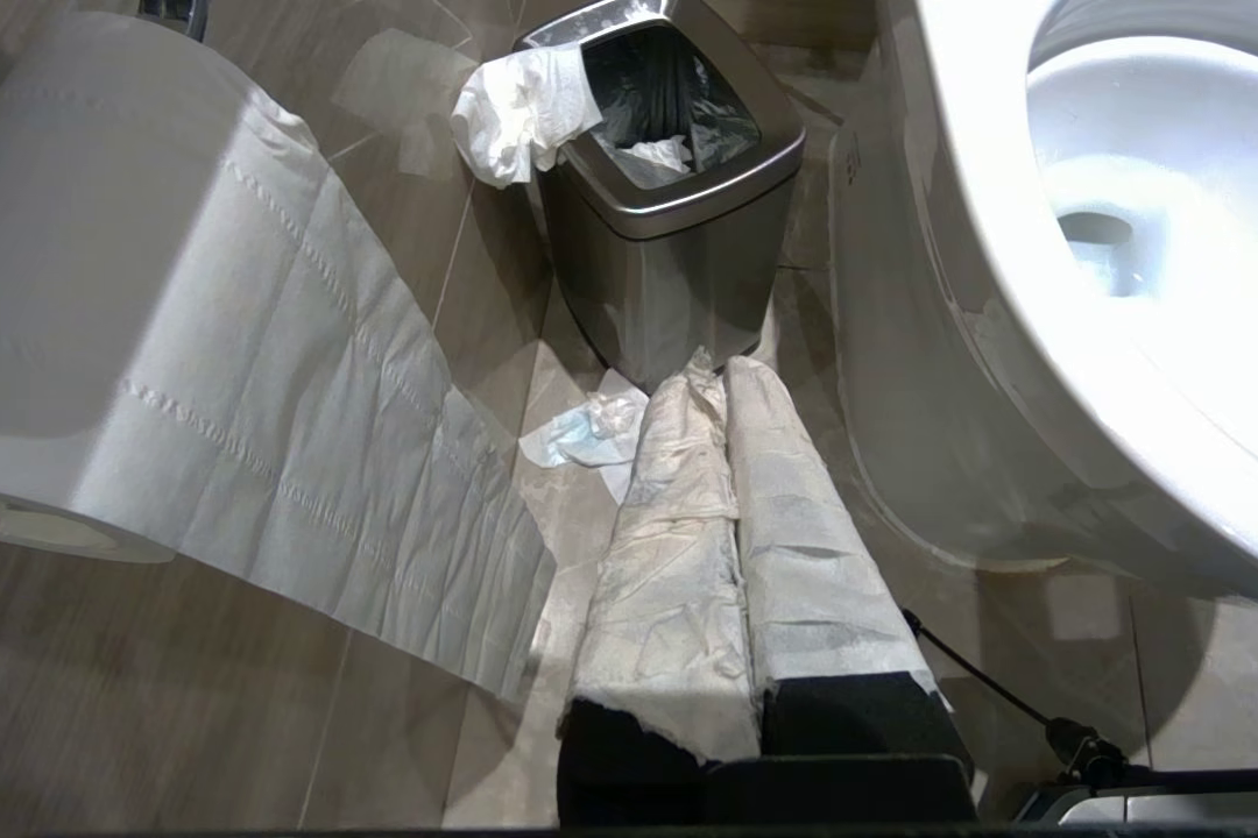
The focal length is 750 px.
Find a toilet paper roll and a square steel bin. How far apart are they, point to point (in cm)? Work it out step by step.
Toilet paper roll: at (73, 290), depth ≈ 14.3 cm
Square steel bin: at (668, 233), depth ≈ 58.1 cm
Offset across the image ≈ 18.2 cm
Depth offset = 58.1 - 14.3 = 43.8 cm
Total distance = √(offset across the image² + depth offset²) = √(18.2² + 43.8²) = 47.4 cm
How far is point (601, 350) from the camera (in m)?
0.816
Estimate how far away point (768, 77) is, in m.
0.619
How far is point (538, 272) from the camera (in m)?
0.853
